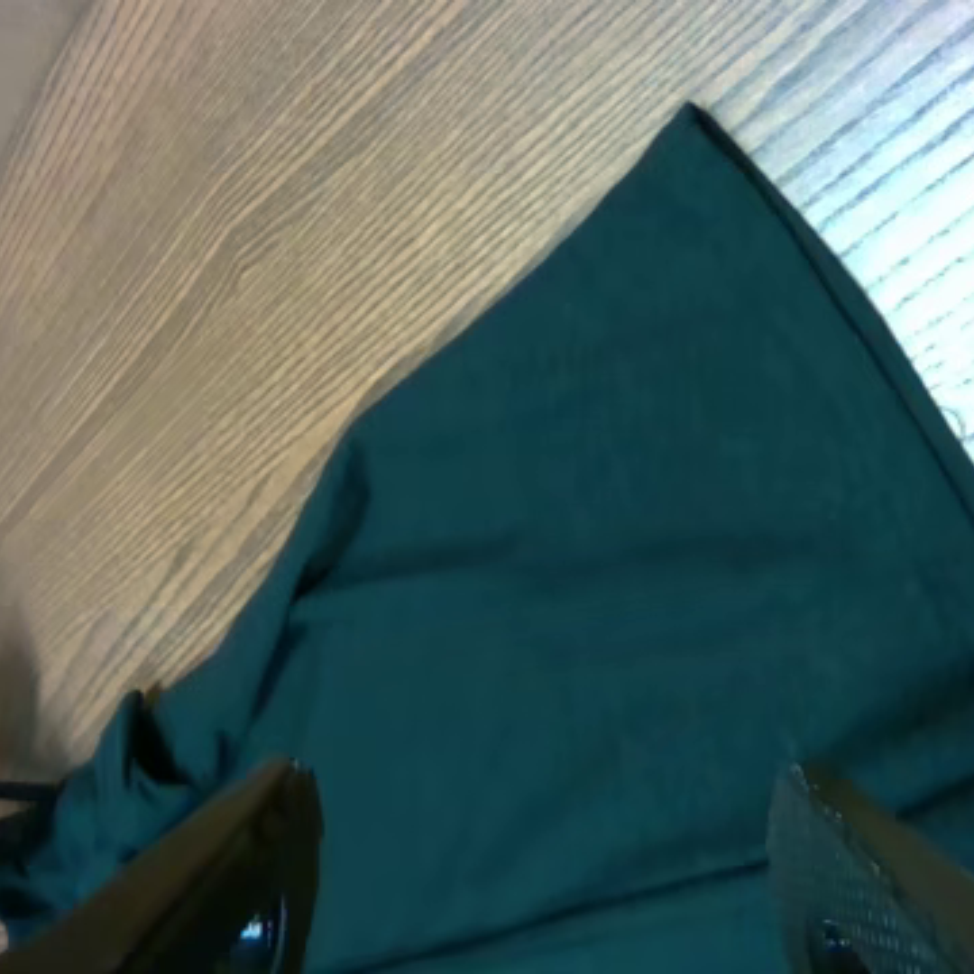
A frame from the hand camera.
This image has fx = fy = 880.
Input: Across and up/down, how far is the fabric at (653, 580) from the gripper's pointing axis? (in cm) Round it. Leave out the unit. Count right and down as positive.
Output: (4, 8)
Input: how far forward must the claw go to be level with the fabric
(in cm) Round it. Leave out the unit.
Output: 19
